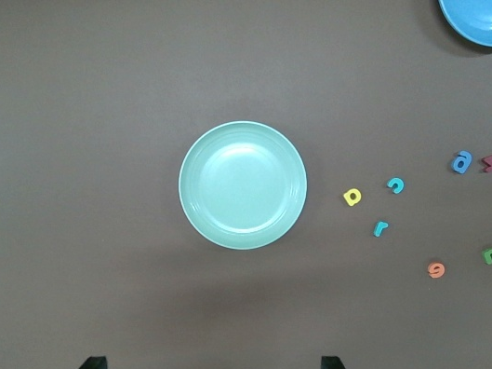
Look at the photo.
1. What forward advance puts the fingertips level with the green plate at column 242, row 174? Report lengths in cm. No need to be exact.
42 cm
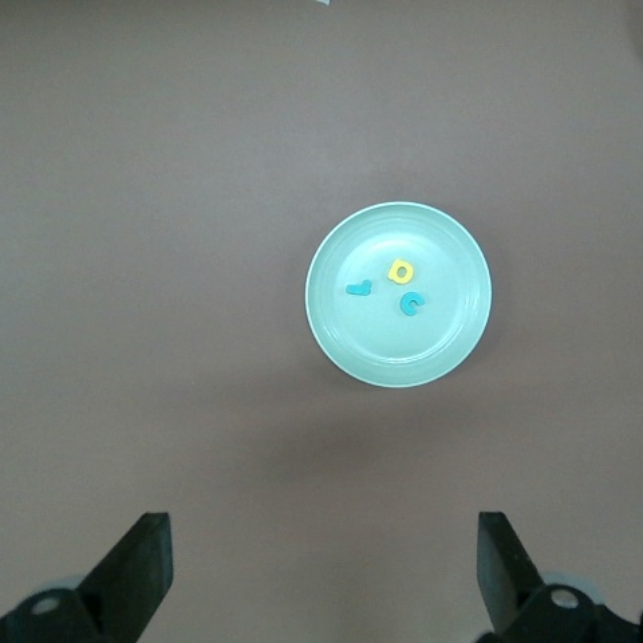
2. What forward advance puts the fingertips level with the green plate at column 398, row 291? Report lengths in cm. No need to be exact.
41 cm
